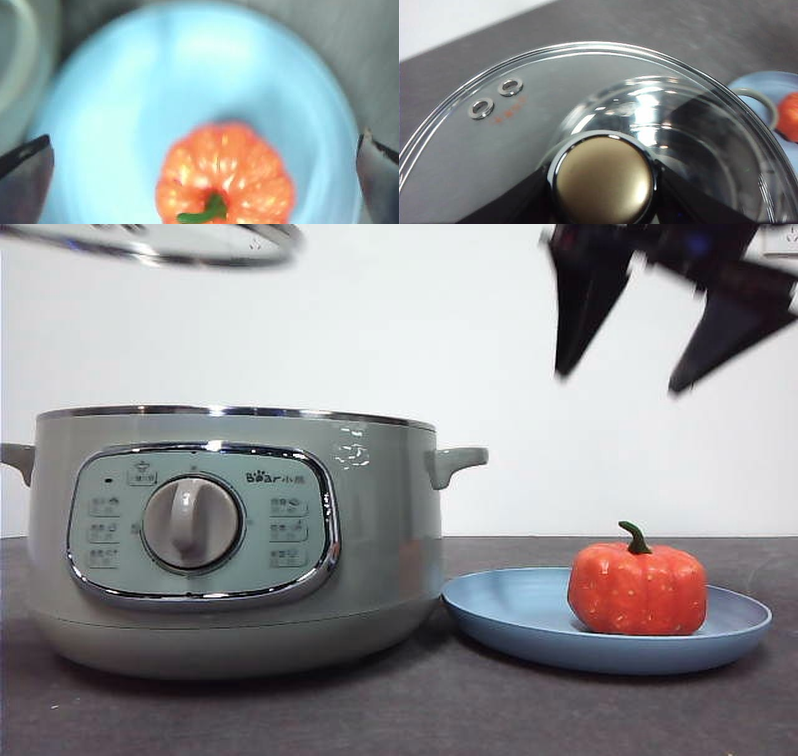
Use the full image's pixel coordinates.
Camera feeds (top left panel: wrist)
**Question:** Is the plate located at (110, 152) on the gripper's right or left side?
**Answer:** Left for the plate located at (110, 152).

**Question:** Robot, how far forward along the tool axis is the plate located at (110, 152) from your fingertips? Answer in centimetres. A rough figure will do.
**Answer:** Approximately 14 cm.

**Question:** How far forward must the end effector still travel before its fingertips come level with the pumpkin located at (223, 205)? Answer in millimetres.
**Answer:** Roughly 67 mm.

